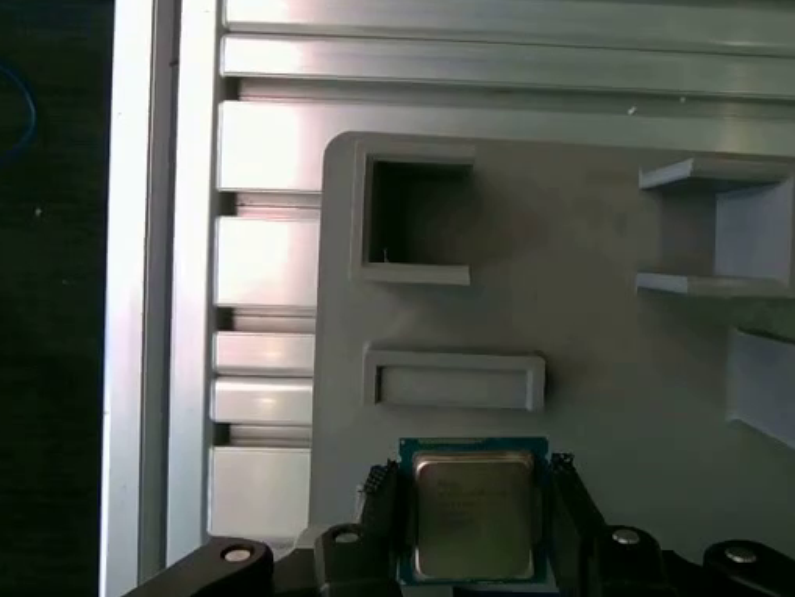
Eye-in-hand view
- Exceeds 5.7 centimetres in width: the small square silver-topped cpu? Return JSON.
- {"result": false}
